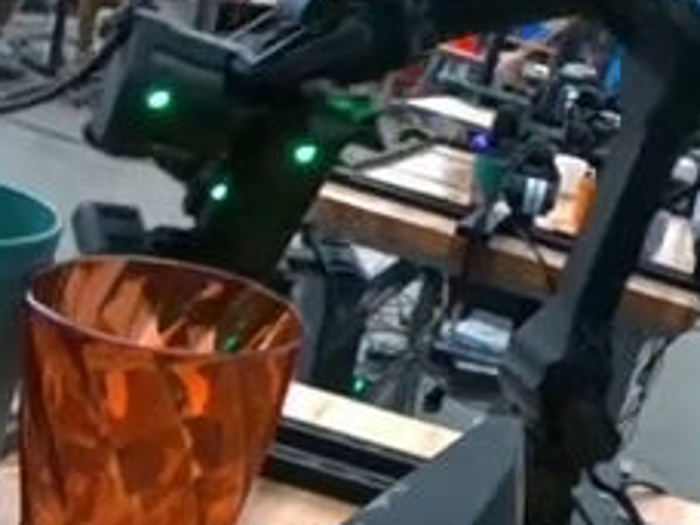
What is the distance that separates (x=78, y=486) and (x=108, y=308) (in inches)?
2.84

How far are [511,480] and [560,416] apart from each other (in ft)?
2.147

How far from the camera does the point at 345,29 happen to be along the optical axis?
0.574 metres

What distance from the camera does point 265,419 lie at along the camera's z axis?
35.9cm

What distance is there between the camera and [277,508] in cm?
75.4

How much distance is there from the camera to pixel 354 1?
1.889 ft

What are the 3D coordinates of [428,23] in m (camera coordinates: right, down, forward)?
(0.047, -0.138, 0.583)

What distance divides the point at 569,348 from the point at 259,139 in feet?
0.886

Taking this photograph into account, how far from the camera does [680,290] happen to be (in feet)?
5.776

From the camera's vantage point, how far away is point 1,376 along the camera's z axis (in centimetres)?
38.1

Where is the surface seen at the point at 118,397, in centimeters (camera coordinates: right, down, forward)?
(-6.9, 4.2, 33.4)

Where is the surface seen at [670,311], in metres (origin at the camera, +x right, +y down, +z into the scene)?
(0.563, 0.086, 1.690)

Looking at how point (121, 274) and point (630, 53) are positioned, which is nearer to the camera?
point (121, 274)

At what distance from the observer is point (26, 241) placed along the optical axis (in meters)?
0.362

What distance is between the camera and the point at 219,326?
15.73 inches

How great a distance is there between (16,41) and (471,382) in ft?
13.299

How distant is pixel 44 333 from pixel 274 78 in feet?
0.875

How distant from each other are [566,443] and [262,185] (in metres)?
0.311

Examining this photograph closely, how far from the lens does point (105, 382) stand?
0.333 m
